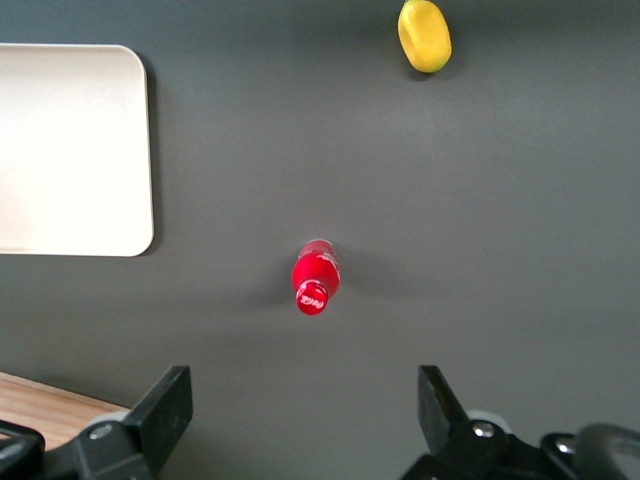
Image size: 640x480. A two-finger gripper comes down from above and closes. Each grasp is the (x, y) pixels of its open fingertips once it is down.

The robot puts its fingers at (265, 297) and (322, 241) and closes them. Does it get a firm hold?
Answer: No

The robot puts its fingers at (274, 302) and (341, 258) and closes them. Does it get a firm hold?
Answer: Yes

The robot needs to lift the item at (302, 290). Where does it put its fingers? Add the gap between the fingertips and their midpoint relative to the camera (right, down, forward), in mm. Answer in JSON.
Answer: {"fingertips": [[286, 279], [342, 286]], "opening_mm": 55, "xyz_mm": [-10, 41, 372]}

